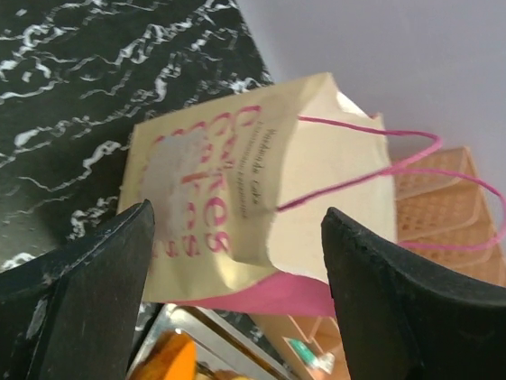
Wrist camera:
The separation between the fingertips and the paper bag at (230, 156) measures one hundred fifty-five millimetres.
